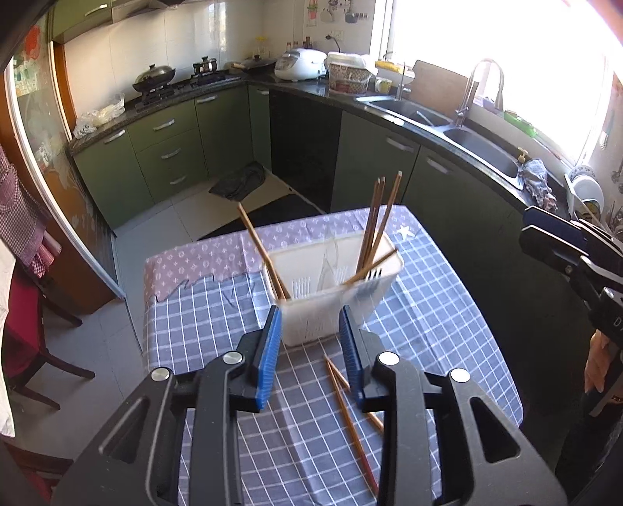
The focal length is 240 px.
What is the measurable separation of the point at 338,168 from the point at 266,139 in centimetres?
68.1

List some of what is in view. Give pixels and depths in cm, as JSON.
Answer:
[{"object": "fork", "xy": [374, 274], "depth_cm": 24.3}, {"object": "table", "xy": [218, 319], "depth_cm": 35.8}, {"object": "checked cloth", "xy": [428, 311], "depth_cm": 37.9}, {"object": "white holder", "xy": [331, 296], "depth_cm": 22.9}]

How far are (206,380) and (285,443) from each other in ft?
0.91

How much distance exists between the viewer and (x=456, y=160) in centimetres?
64.7

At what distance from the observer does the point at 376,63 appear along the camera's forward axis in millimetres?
1086

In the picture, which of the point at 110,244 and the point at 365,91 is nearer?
the point at 365,91

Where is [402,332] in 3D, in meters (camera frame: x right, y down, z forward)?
(0.151, 0.126, 0.355)

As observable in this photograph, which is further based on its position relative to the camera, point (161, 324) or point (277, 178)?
point (277, 178)

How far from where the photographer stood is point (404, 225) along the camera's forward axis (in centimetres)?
51.4

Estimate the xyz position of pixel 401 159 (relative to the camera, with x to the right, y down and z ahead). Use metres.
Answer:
(0.360, -0.371, 0.835)

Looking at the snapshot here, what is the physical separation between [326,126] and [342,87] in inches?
8.92

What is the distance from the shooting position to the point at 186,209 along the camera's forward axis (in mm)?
1574

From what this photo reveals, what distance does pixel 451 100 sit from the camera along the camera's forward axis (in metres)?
0.88

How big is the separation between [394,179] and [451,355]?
77.2cm

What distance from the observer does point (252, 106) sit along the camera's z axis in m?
1.43

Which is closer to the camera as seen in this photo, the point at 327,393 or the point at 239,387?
the point at 239,387

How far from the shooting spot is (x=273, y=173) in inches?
67.62

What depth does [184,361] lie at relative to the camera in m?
0.31
